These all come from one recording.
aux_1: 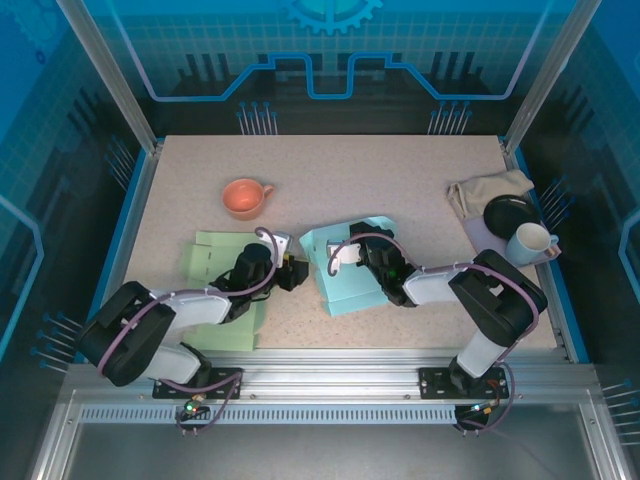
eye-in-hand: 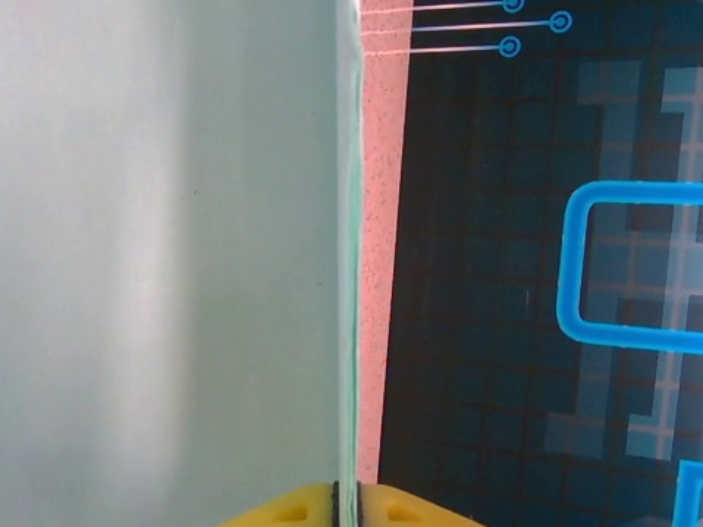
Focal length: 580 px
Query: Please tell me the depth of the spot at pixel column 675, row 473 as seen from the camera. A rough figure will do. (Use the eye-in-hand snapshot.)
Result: The camera's distance to the spot at pixel column 675, row 473 comes out to 45 centimetres.
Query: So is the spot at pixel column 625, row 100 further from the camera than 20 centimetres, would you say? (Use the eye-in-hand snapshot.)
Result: yes
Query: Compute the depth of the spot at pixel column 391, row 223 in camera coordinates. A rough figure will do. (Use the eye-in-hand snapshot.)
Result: Along the camera's viewing axis, the spot at pixel column 391, row 223 is 50 centimetres out.
